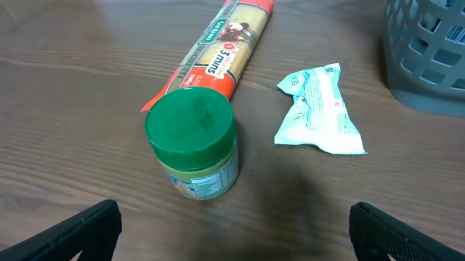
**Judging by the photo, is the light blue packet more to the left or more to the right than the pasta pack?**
Right

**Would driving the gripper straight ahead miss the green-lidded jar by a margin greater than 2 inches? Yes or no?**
No

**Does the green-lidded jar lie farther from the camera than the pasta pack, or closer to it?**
Closer

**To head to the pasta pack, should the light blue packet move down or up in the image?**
Up

